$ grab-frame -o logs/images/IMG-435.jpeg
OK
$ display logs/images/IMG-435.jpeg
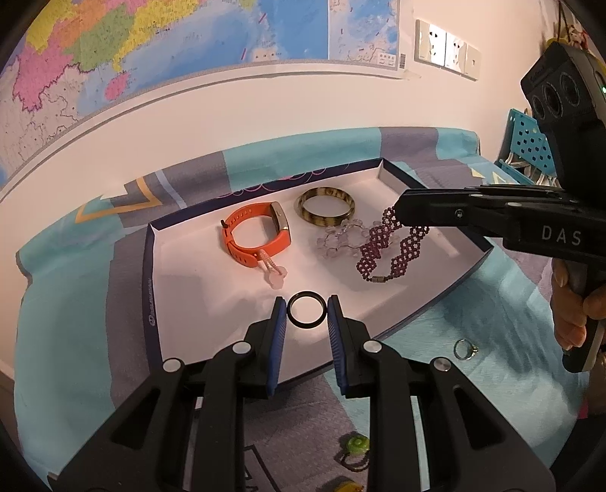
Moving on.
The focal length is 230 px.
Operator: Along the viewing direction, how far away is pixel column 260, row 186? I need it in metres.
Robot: 0.24
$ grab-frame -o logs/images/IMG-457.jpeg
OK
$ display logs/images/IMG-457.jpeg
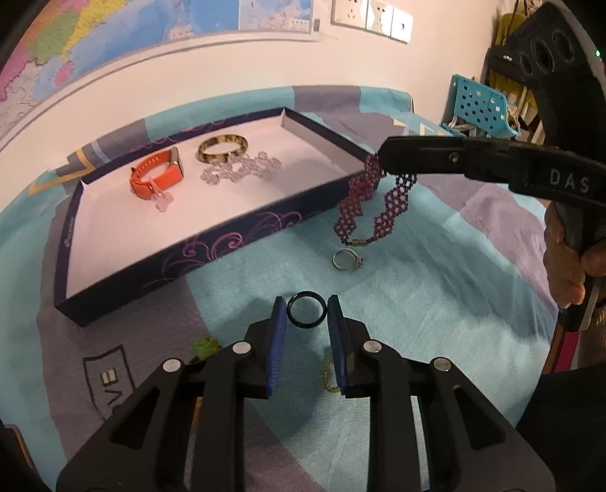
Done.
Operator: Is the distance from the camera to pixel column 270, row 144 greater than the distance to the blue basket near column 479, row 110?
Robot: No
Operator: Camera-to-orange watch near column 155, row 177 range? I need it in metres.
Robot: 0.18
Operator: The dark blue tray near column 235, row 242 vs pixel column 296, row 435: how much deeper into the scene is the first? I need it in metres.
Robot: 0.07
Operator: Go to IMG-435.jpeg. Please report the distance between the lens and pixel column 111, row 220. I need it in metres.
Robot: 0.24
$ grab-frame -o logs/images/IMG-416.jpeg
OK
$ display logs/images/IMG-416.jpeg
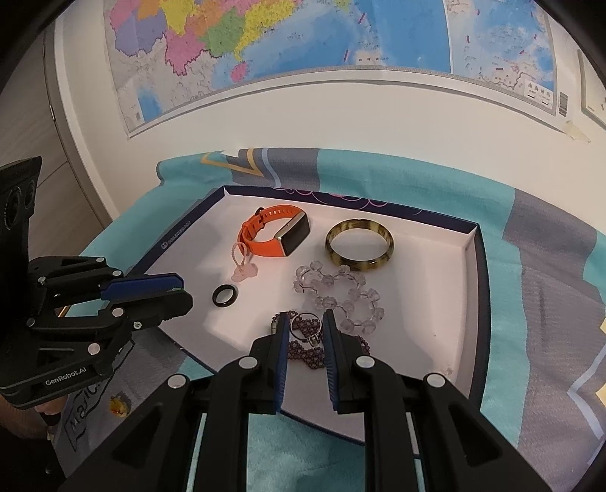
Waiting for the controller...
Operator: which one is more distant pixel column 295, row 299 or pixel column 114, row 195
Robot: pixel column 114, row 195
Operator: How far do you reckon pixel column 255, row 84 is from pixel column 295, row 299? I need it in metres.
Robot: 0.30
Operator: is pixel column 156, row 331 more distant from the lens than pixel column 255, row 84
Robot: No
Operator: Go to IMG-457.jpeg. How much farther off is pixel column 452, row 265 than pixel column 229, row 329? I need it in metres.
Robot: 0.04
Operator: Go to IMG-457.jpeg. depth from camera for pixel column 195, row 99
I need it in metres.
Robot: 0.28
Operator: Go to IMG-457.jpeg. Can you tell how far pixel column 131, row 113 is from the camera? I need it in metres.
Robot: 0.23
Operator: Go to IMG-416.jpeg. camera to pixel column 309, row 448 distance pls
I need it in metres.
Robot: 0.10
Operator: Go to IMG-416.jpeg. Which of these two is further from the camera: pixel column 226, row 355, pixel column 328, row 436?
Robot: pixel column 226, row 355
